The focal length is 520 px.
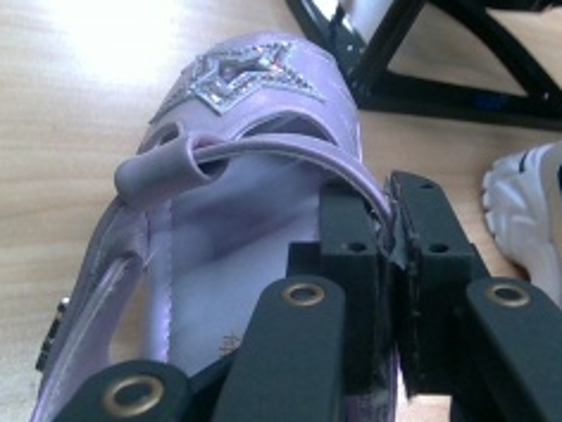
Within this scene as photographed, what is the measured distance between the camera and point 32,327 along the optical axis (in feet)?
0.547

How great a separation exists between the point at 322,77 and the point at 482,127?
10.07 inches

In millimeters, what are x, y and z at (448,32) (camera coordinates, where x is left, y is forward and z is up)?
(-155, 464, 165)

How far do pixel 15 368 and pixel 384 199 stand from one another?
0.119 meters

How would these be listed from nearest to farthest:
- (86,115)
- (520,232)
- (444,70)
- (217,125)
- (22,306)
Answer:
(217,125) < (22,306) < (86,115) < (520,232) < (444,70)

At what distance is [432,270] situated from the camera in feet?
0.268

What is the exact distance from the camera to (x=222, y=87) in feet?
0.444

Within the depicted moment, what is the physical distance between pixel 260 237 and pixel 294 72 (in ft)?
0.162

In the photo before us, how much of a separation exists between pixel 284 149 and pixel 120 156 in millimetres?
136

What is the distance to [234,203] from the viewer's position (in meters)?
0.130

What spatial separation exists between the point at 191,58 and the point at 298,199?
7.20 inches

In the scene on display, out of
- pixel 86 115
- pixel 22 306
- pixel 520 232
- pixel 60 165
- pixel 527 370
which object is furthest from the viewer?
pixel 520 232

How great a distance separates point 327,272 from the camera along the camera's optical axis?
85 millimetres

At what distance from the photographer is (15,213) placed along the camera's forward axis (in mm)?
190

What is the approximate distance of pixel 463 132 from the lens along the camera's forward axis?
353 millimetres

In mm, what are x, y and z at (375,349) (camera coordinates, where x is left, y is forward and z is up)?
(-16, 86, -23)

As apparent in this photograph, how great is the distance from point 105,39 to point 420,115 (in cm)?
19.6

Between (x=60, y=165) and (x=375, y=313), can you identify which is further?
(x=60, y=165)

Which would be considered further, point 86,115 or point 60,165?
point 86,115

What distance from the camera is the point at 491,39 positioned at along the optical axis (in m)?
0.481

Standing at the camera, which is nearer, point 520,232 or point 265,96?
point 265,96

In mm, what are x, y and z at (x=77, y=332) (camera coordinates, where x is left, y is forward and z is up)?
(39, 105, -24)

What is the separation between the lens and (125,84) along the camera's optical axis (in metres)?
0.254
